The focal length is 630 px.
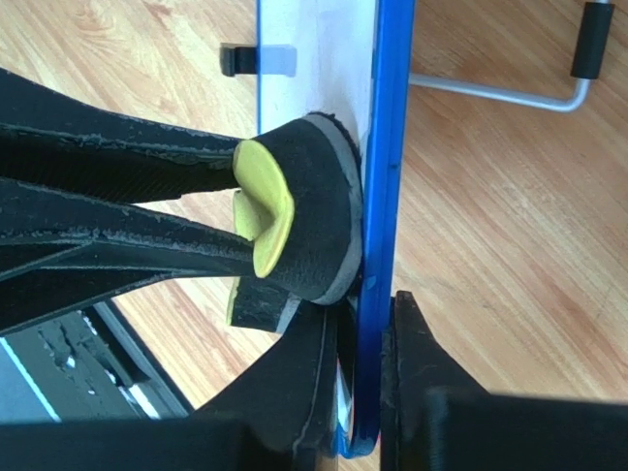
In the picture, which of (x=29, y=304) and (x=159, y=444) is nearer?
(x=159, y=444)

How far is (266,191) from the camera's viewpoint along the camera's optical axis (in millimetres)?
111

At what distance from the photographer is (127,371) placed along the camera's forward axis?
1.571 ft

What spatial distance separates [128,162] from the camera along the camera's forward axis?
117 millimetres

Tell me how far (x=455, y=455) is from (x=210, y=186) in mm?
99

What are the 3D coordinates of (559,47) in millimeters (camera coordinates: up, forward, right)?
(73, 234, 95)

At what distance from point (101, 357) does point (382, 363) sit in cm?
44.0

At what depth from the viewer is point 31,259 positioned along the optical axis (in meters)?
0.122

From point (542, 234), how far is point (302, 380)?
0.196m

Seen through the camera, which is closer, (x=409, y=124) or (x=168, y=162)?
(x=168, y=162)

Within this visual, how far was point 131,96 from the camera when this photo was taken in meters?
0.396

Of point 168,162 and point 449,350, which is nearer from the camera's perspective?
point 168,162

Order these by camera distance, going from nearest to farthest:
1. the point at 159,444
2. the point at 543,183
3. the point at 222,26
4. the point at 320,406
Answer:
the point at 159,444 < the point at 320,406 < the point at 543,183 < the point at 222,26

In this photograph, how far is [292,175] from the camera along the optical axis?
0.359 feet

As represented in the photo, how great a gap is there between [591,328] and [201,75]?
243 mm

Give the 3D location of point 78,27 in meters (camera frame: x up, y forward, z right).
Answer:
(0.134, 0.410, -0.151)

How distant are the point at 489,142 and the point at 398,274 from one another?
0.082 meters

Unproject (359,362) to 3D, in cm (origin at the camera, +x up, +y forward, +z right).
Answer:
(-2.2, 10.9, 0.8)

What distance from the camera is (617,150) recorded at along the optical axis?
9.07 inches

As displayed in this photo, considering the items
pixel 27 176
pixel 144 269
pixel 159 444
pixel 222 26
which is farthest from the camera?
pixel 222 26

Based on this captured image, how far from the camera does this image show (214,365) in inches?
16.35

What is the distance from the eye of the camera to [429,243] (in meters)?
0.292

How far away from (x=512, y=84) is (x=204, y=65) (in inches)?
6.98
